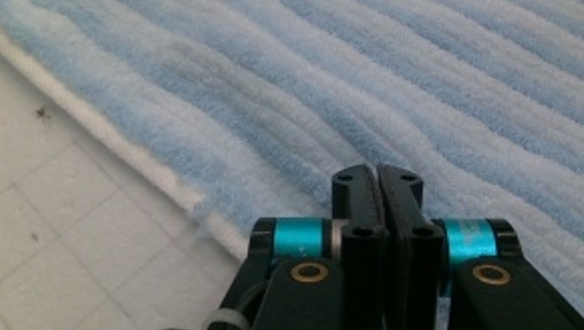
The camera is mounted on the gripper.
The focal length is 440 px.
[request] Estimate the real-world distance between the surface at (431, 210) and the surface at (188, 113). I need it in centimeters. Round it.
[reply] 8 cm
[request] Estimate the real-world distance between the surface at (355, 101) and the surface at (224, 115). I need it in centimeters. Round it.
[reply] 4 cm
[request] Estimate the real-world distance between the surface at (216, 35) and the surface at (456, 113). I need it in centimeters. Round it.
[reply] 9 cm
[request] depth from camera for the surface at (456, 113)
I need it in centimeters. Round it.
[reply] 13 cm
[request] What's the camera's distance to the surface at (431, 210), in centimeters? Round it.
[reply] 11 cm
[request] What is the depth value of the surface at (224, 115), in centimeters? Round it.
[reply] 14 cm
